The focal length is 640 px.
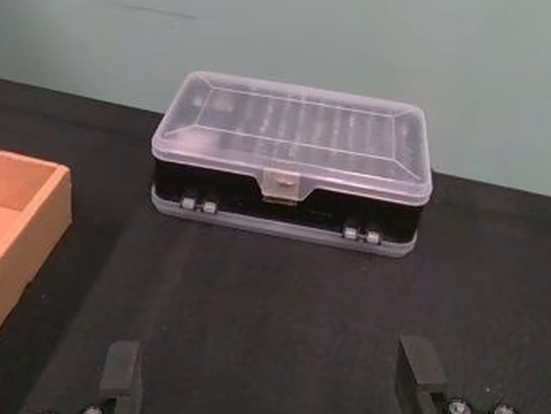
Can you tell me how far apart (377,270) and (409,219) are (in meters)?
0.03

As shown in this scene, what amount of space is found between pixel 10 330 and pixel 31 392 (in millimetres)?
37

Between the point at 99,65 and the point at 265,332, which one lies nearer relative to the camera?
the point at 265,332

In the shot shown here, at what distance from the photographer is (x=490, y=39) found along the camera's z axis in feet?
2.08

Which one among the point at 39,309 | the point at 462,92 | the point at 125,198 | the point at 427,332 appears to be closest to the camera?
the point at 39,309

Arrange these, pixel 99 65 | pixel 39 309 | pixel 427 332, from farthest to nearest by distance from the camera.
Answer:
1. pixel 99 65
2. pixel 427 332
3. pixel 39 309

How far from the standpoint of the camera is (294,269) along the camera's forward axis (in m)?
0.35

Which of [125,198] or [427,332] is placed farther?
[125,198]

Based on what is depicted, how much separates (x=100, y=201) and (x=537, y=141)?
503 mm

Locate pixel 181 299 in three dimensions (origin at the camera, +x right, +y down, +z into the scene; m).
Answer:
(-0.048, 0.047, 0.328)

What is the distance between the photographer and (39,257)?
1.066 ft

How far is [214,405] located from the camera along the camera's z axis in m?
0.29

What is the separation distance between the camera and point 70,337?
0.987 ft

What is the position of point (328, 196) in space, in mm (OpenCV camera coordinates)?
(28, -6, 351)

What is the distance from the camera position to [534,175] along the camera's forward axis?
0.72m

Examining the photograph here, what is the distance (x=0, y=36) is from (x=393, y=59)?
0.49 meters

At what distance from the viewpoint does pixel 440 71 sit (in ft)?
2.20

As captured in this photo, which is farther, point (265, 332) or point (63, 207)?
point (63, 207)

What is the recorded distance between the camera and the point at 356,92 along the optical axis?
2.321 ft

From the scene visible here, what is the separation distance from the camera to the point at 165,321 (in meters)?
0.32

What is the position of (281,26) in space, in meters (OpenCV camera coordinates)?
(0.007, -0.195, 0.676)

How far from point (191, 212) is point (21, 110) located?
164 millimetres

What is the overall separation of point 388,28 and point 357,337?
416 mm
